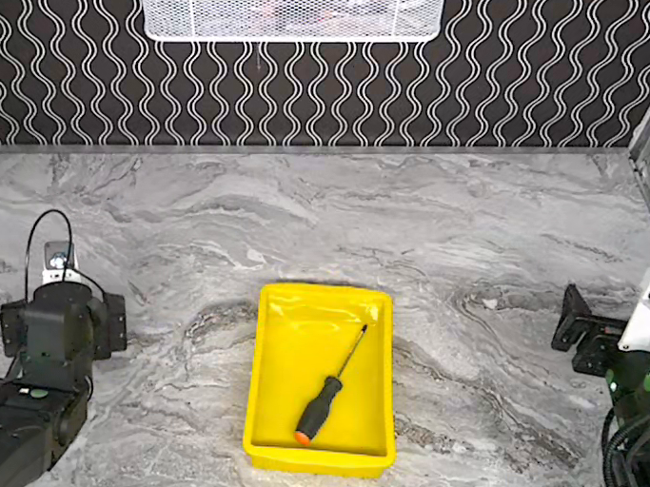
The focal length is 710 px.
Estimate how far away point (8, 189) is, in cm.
117.7
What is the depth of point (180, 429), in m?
0.921
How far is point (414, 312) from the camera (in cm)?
102.8
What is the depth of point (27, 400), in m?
0.652
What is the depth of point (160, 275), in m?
1.068
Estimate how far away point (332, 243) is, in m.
1.107
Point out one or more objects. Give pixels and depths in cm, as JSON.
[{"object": "orange black handled screwdriver", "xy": [311, 419], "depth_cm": 89.4}, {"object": "yellow plastic bin", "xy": [305, 335], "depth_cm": 100.5}]
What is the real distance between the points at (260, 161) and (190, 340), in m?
0.362
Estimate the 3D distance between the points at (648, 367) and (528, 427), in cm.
29.3
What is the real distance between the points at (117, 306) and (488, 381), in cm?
50.6
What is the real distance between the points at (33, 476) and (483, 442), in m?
0.569
